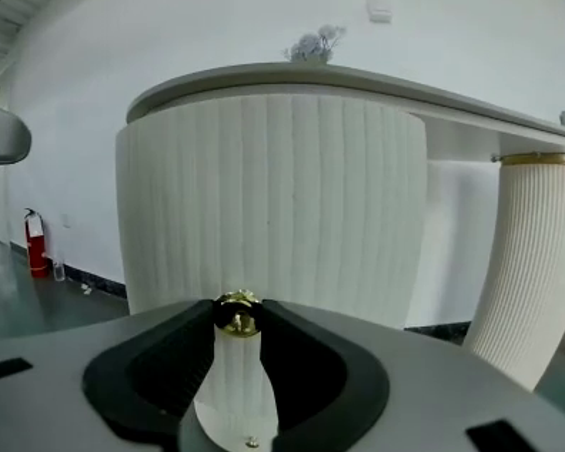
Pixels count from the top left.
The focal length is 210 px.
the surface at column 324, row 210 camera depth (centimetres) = 12.0
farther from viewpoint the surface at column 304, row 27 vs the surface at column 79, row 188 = surface at column 79, row 188
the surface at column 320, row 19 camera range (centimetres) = 63.2
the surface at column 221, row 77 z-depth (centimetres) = 15.3
